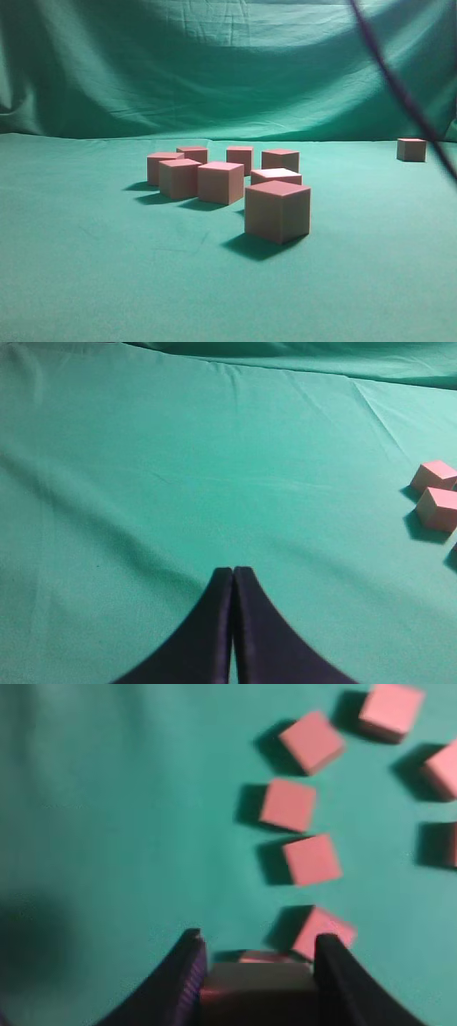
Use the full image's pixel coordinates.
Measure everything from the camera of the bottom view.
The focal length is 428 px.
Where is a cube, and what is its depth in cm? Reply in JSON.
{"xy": [259, 1007], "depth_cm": 10.2}
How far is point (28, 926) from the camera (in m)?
0.34
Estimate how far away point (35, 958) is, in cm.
34.2
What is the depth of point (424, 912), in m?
0.29
